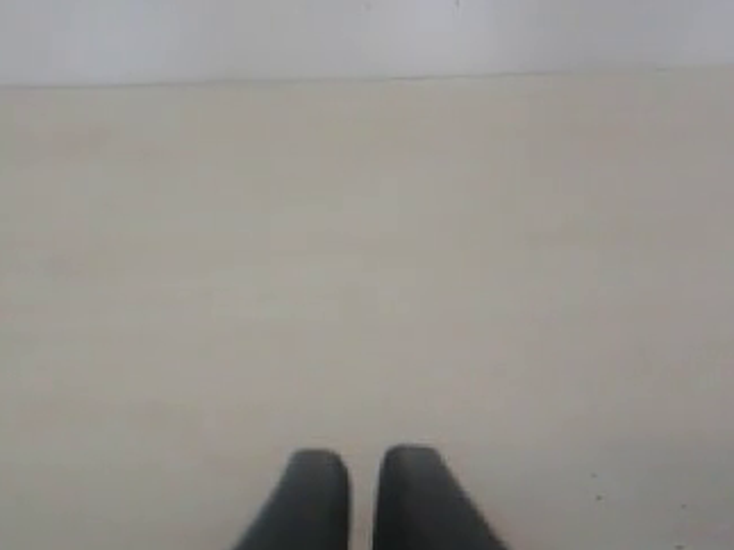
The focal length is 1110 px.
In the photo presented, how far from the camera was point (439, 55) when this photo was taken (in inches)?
20.80

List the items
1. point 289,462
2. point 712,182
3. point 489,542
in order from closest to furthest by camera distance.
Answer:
point 489,542 < point 289,462 < point 712,182

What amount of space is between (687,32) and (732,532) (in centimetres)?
31.8

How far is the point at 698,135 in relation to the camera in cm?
47.4

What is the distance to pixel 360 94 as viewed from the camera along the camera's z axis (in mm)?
519

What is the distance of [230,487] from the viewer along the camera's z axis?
29.5 cm

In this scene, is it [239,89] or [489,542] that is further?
[239,89]

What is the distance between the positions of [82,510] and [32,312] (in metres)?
0.100

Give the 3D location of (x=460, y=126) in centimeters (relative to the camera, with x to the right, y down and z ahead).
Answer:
(4.1, -6.5, 48.5)

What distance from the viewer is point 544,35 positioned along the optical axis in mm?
527

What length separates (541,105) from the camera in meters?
0.502

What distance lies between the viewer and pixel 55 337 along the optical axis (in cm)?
35.7

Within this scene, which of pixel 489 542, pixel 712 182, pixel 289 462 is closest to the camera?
pixel 489 542

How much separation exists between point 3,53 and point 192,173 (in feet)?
0.418

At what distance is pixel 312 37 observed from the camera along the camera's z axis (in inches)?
20.43

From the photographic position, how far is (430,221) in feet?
1.359

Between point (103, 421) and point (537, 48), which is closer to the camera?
point (103, 421)

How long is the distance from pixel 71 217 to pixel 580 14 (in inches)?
10.00

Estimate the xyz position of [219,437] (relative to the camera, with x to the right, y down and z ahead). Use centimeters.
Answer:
(-4.1, 4.6, 31.3)

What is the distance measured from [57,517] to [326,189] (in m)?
0.189

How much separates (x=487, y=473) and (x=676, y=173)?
7.73 inches

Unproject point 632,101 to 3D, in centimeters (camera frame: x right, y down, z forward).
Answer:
(12.0, -7.9, 50.5)

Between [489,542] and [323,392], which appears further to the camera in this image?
[323,392]
